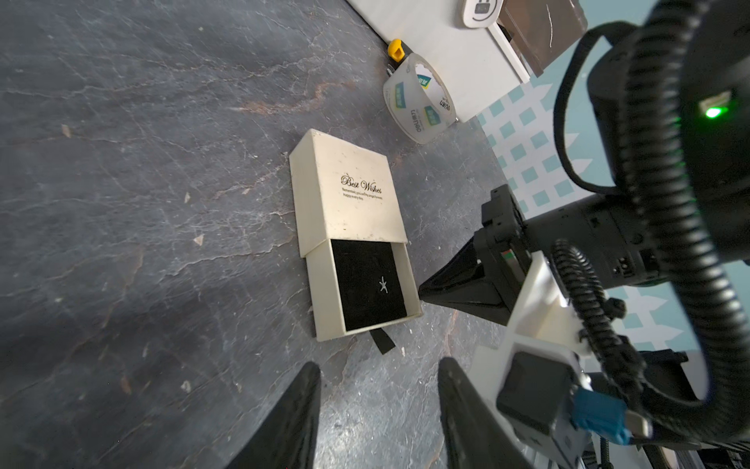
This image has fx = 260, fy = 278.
To bring the tool in line with the box seen at [344, 190], nudge it left.
Relative to the camera, the box seen at [344, 190] sits at a depth of 18 cm.
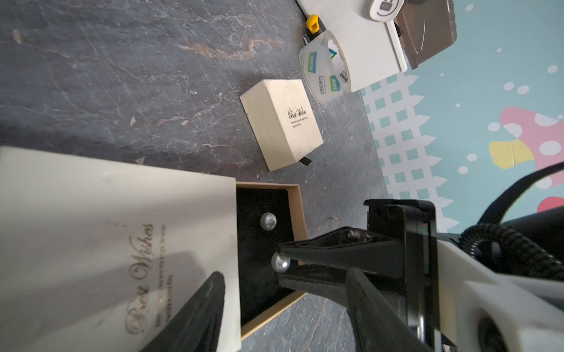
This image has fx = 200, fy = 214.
To bring the tool in line with the drawer seen at [300, 213], nudge it right.
Relative to the camera, the drawer seen at [300, 213] sits at a depth of 19 cm.
